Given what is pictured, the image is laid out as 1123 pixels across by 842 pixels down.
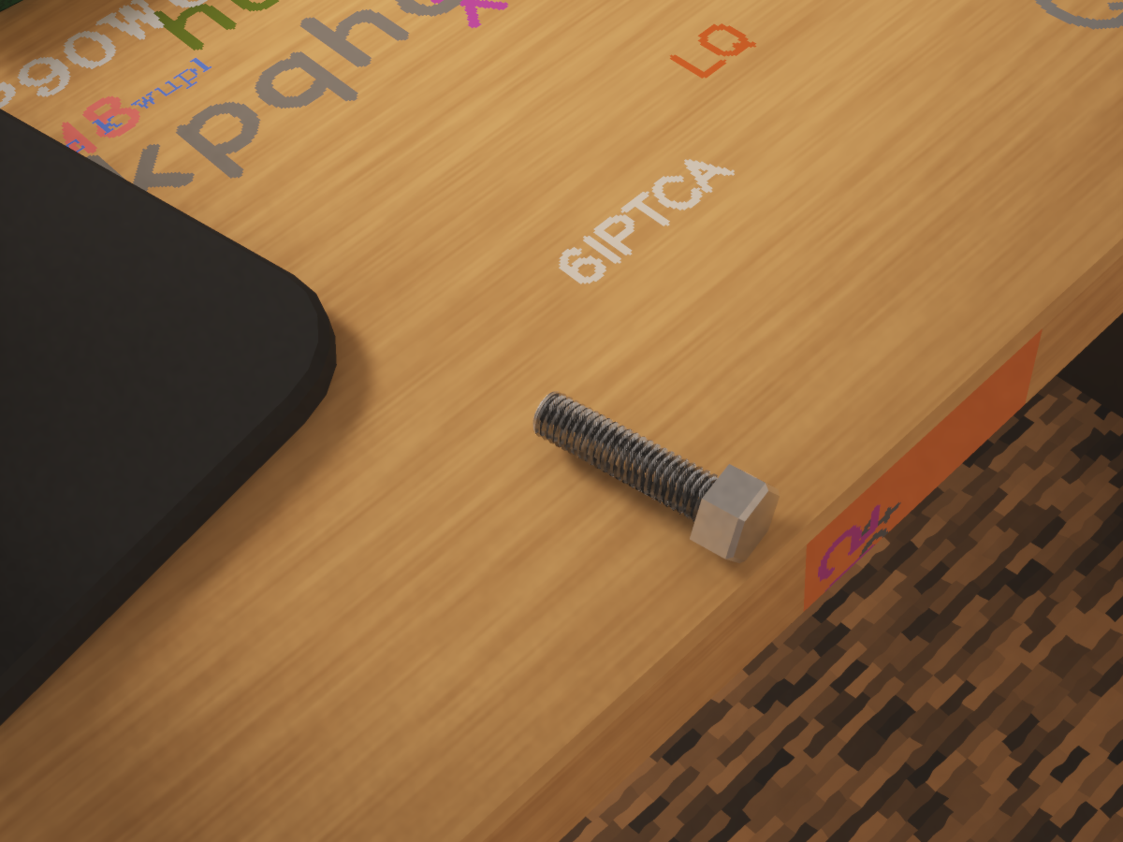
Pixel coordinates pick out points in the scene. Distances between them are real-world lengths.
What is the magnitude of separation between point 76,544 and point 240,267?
0.238 ft

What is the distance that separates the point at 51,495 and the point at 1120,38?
0.853 feet

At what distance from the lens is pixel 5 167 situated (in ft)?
1.164

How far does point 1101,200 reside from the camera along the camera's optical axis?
32.6cm

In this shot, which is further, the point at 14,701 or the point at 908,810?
the point at 908,810

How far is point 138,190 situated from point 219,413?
0.071 metres

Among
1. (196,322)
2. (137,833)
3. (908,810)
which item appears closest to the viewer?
(137,833)

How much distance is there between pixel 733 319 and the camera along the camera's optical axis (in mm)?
317

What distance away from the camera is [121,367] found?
0.314 meters

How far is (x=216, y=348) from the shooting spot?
12.38 inches

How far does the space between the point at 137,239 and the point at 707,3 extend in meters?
0.152

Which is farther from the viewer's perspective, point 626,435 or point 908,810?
point 908,810

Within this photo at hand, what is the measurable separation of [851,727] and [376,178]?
3.203 feet

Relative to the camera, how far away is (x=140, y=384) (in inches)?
12.23

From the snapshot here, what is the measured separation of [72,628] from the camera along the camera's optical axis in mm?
280

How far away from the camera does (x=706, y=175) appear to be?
343 mm

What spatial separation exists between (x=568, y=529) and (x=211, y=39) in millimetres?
180

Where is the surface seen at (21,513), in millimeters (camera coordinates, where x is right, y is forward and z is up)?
(-105, 295, -18)

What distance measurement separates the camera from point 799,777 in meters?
1.217

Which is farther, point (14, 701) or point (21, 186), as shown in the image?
point (21, 186)

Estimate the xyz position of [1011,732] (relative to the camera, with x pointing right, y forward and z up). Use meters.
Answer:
(0.362, 1.221, -0.251)

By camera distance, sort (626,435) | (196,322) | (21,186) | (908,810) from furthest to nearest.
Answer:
(908,810) > (21,186) > (196,322) > (626,435)

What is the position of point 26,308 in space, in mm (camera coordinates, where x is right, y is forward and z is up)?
(-115, 327, 24)
